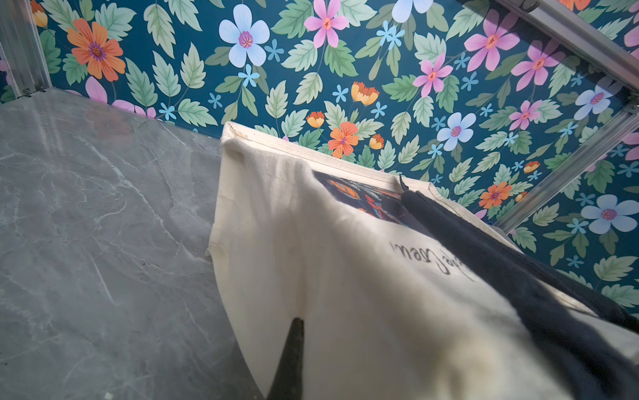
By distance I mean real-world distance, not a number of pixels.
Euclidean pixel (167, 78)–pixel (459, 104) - 23.9 in
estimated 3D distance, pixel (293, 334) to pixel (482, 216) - 31.8 in
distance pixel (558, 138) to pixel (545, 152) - 1.4 in
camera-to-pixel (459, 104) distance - 19.3 in
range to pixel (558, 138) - 21.6 in
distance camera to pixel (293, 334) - 3.0 in
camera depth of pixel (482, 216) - 26.9 in
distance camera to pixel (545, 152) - 22.4 in
